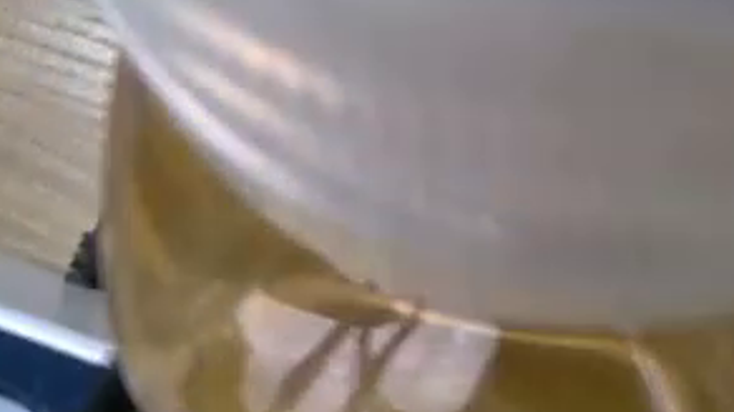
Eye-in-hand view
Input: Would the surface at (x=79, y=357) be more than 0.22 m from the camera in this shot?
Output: no
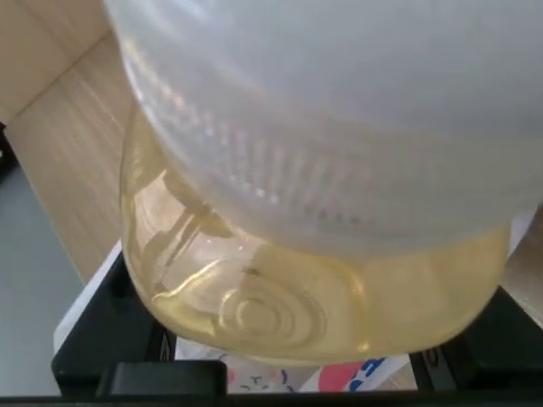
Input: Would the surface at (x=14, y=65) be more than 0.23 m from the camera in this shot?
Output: yes
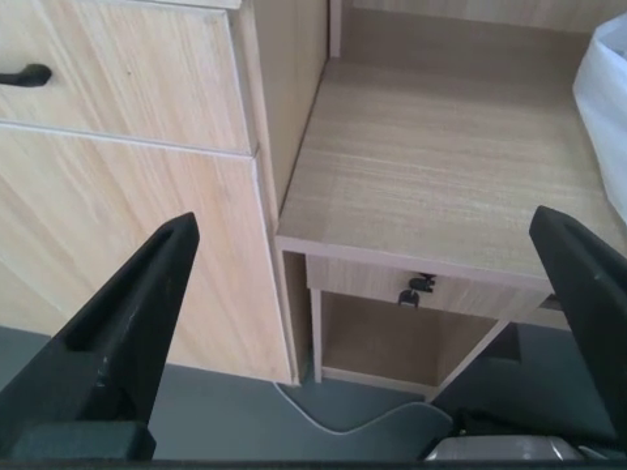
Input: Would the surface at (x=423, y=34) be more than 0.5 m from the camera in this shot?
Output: yes
